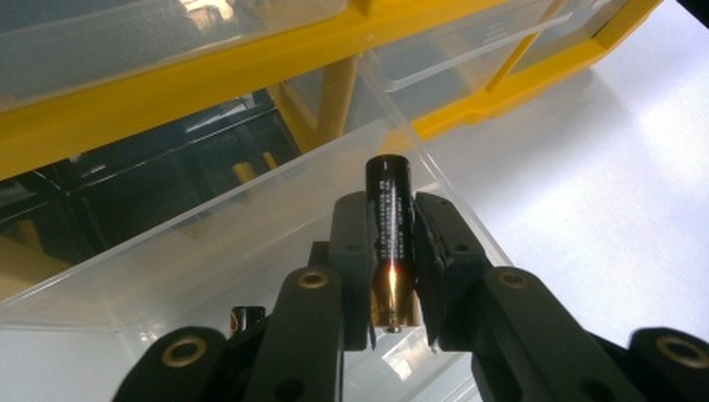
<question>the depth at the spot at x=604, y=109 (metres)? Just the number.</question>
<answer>0.284</answer>
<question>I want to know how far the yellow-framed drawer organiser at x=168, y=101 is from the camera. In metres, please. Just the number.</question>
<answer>0.088</answer>
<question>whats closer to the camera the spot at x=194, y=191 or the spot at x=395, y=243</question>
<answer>spot at x=395, y=243</answer>
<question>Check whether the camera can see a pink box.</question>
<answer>No</answer>
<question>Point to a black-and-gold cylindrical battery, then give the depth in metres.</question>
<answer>x=390, y=243, 0.090 meters</answer>
